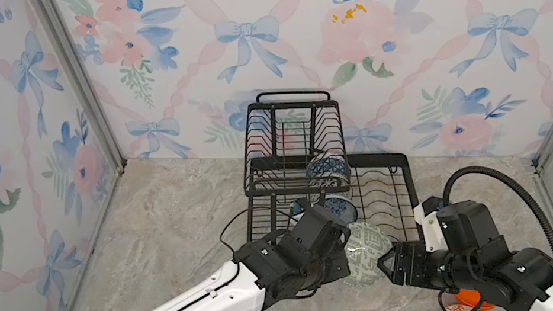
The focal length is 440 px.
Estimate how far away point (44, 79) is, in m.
0.924
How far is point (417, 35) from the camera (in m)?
0.975
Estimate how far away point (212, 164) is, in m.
1.223
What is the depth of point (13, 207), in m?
0.813
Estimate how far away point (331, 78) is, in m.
1.066
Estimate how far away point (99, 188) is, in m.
1.184
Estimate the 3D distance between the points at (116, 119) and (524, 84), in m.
1.029
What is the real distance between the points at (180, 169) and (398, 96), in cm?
60.8
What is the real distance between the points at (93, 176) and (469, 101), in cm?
98.2
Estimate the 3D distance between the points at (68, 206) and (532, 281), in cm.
96.3
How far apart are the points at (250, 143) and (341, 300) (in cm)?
39.2
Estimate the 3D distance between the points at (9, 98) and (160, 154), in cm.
44.5
